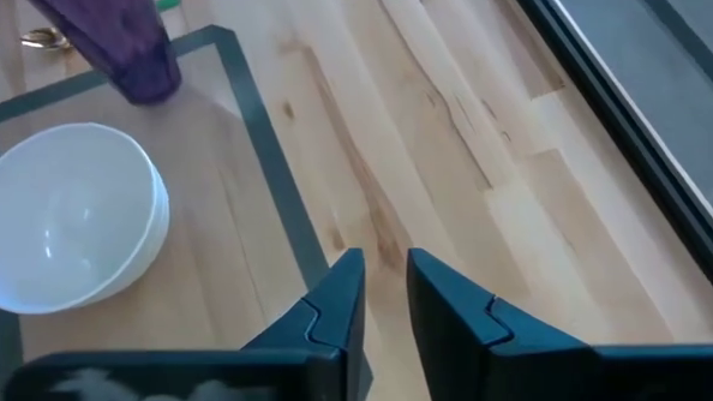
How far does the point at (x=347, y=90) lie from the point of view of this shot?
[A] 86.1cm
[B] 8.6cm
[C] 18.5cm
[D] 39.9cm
[D]
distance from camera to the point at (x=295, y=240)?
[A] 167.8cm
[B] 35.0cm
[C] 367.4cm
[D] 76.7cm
[B]
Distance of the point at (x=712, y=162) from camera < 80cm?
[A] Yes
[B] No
[B]
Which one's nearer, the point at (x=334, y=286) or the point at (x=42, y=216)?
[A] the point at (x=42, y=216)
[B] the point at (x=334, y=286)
[B]
